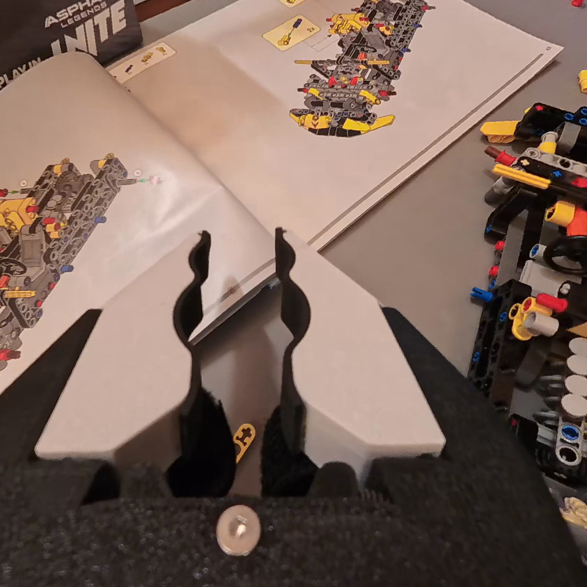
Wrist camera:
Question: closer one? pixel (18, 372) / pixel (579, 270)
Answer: Pixel (18, 372).

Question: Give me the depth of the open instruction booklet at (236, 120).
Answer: ~0.227 m.

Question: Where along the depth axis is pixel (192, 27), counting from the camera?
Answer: ~0.252 m.

